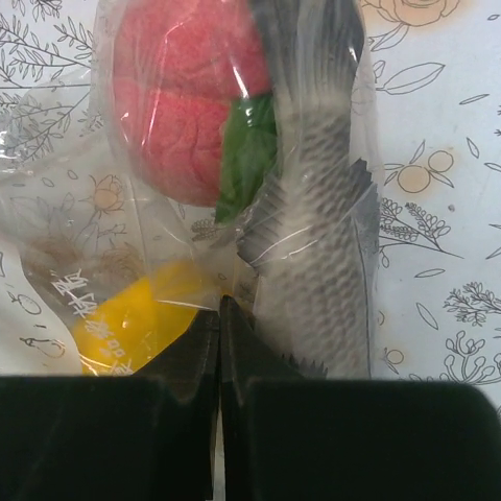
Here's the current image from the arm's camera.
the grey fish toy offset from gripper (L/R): 1 inch right.
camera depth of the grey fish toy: 5 inches.
